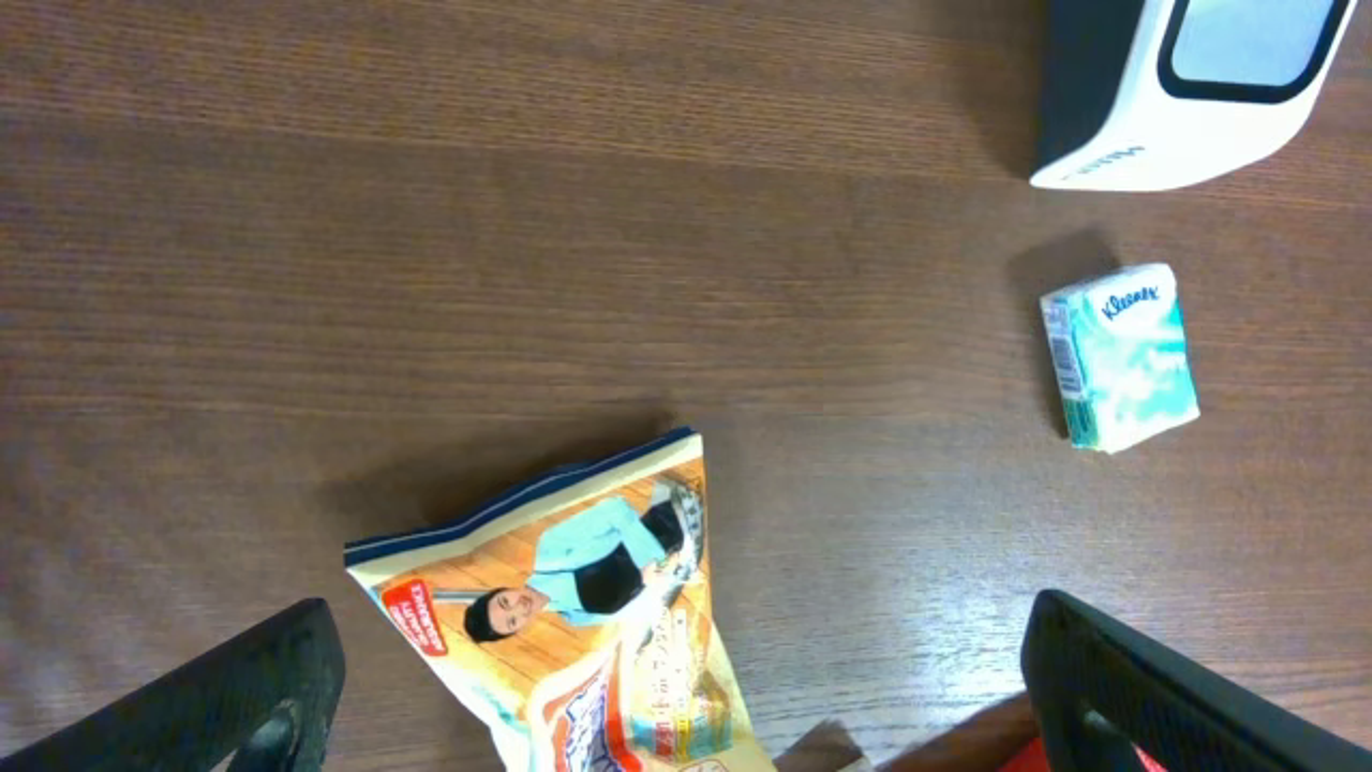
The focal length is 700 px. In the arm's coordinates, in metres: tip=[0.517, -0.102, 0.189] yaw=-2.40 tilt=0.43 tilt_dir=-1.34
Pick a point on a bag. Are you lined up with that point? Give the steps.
Bag: pixel (545, 597)
Spot straight below the gripper: (581, 430)
Error right in the picture ≈ -0.016 m
Error up in the picture ≈ -0.053 m
Picture right, in the arm's axes = (cos(yaw), sin(yaw)) = (cos(-2.40), sin(-2.40)) = (-0.737, -0.675)
Picture up, in the arm's axes = (-sin(yaw), cos(yaw)) = (0.675, -0.737)
Move = error right * picture right + error up * picture up = -0.016 * (-0.737, -0.675) + (-0.053) * (0.675, -0.737) = (-0.024, 0.050) m
Goal = tip + move = (0.517, -0.102) + (-0.024, 0.050) = (0.493, -0.052) m
Distance to move = sqrt((-0.024)^2 + 0.050^2) = 0.055 m
Lined up (within 0.02 m)? 0.055 >= 0.02, so no
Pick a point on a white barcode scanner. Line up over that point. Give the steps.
White barcode scanner: pixel (1184, 78)
Spot straight below the gripper: (581, 430)
Error right in the picture ≈ 0.213 m
Error up in the picture ≈ 0.135 m
Picture right, in the arm's axes = (cos(yaw), sin(yaw)) = (cos(-2.40), sin(-2.40)) = (-0.737, -0.675)
Picture up, in the arm's axes = (-sin(yaw), cos(yaw)) = (0.675, -0.737)
Move = error right * picture right + error up * picture up = 0.213 * (-0.737, -0.675) + 0.135 * (0.675, -0.737) = (-0.066, -0.243) m
Goal = tip + move = (0.517, -0.102) + (-0.066, -0.243) = (0.451, -0.345) m
Distance to move = sqrt((-0.066)^2 + (-0.243)^2) = 0.252 m
Already lined up (within 0.02 m)? 0.252 >= 0.02, so no
